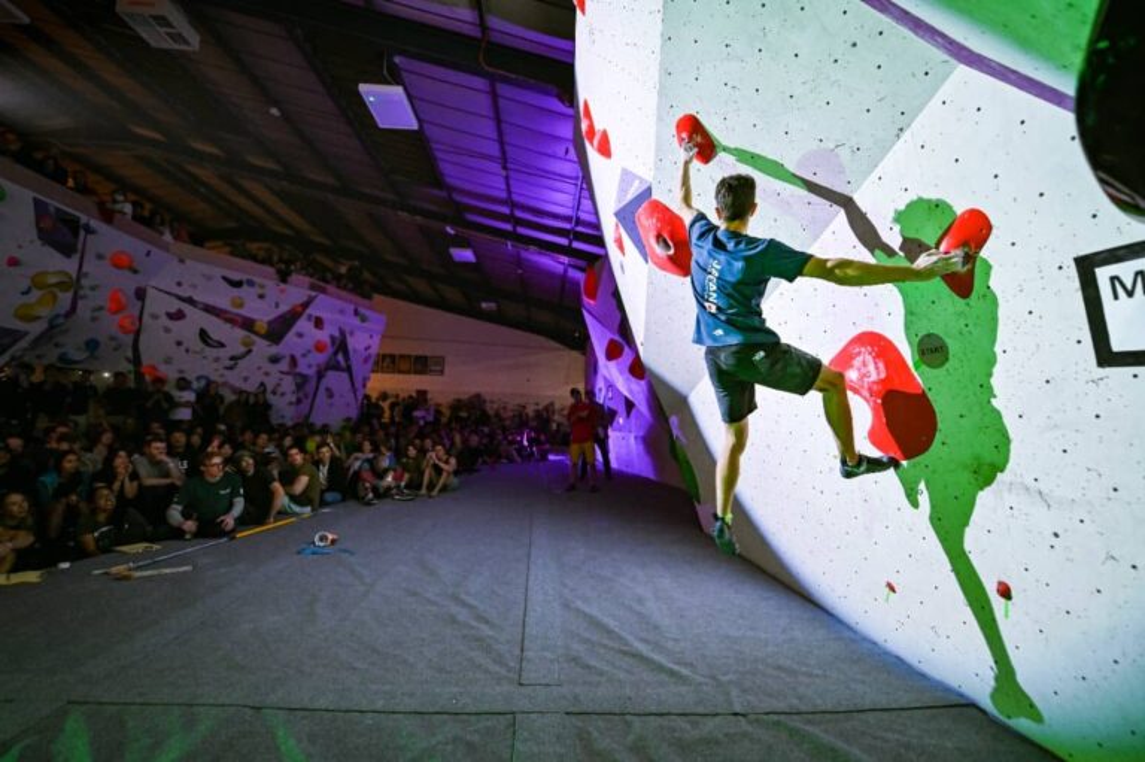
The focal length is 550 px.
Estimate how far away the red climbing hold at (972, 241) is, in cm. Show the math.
Edges: (979, 209), (953, 293)
Actual size ~ 28.6 cm
Apparent size = sqrt((979 - 953)**2 + (293 - 209)**2) = 88 px
Depth = focal length * actual size / apparent size = 550 * 28.6 / 88 = 178.8 cm
